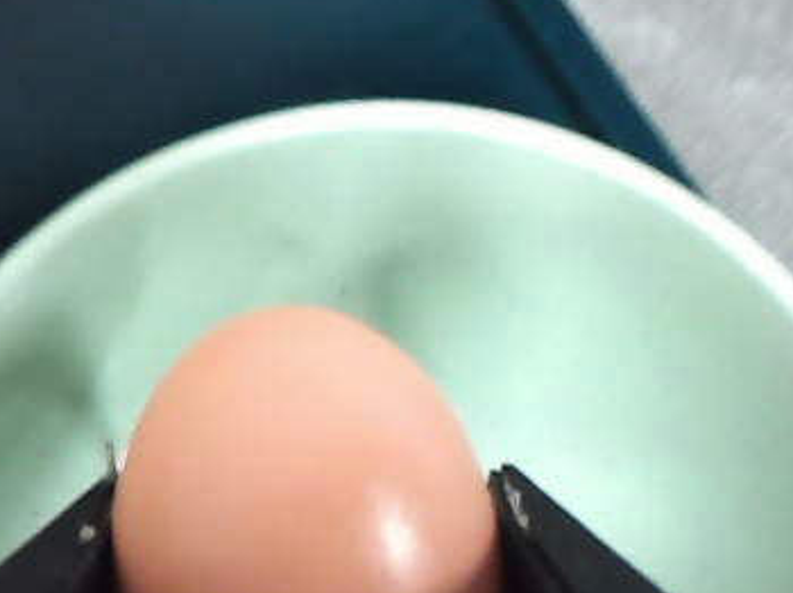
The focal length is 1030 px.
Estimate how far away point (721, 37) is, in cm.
21.4
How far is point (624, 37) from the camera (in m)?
0.210
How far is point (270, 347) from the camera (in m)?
0.109
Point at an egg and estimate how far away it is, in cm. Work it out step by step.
Pixel: (307, 528)
Endpoints: (116, 553), (495, 553)
Span in pixels = 495 - 116 = 379 px
Physical span ≈ 3.9 cm
Depth = focal length · physical span / span in pixels = 1030 · 3.9 / 379 = 10.6 cm
